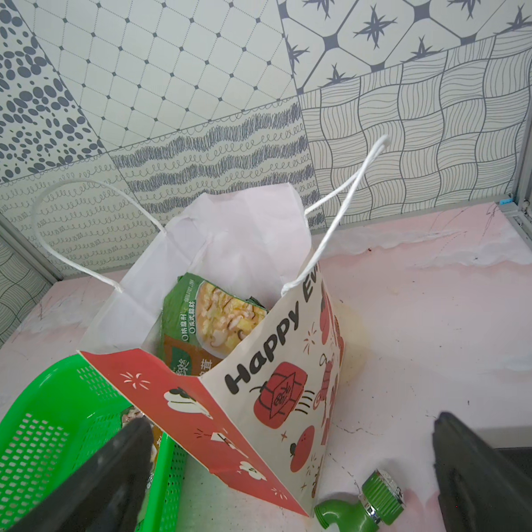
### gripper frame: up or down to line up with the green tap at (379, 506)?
You'd move down.

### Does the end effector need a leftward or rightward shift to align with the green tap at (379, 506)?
Hmm, right.

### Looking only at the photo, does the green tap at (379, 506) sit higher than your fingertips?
No.

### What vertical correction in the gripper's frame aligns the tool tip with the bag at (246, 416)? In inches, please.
It's 3.2 inches down in the gripper's frame.

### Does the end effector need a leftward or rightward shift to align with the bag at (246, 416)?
Hmm, left.

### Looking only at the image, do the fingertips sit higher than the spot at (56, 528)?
Yes.

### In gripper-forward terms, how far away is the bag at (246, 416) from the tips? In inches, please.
About 2.6 inches along the axis.

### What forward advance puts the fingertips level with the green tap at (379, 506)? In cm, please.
About 9.3 centimeters along the axis.

